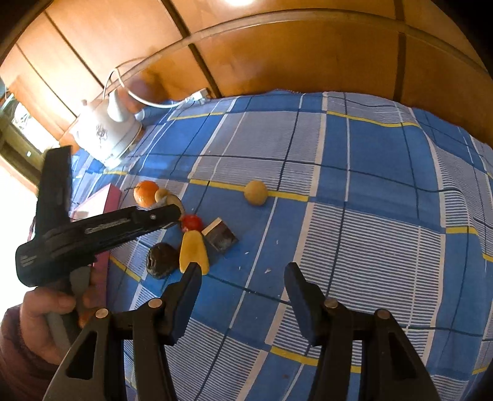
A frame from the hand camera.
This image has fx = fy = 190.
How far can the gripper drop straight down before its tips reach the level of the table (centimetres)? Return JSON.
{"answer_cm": 5.6}

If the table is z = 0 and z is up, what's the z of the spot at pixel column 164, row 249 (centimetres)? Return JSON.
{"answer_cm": 1.9}

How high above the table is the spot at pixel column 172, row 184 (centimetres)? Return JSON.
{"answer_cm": 0.0}

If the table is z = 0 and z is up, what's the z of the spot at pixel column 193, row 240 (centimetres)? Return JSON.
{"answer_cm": 2.4}

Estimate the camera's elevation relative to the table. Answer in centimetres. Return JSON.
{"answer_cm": 18.2}

